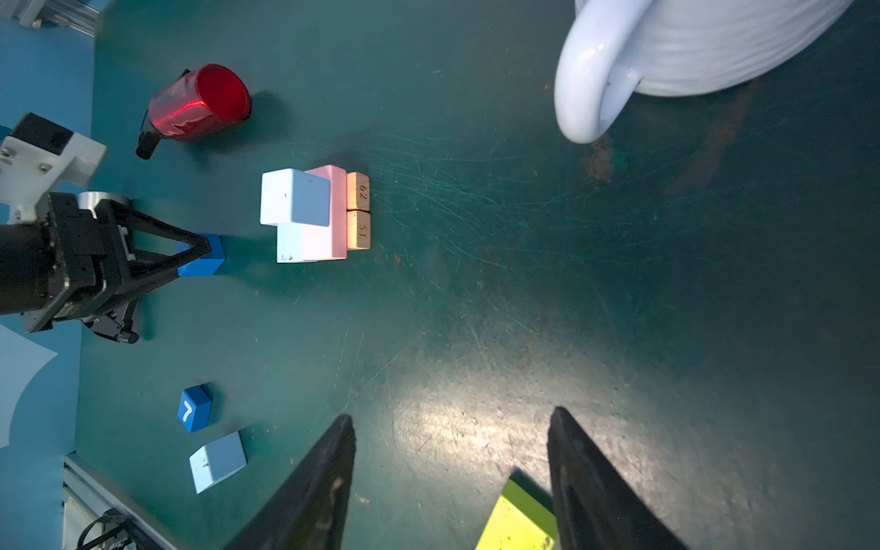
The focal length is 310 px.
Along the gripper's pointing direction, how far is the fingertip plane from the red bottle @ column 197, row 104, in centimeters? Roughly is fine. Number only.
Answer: 24
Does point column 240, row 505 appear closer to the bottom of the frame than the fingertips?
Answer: yes
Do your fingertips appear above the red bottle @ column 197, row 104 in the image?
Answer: no
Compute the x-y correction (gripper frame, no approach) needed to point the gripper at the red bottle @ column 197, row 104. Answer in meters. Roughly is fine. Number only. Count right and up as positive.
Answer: -0.22, 0.07
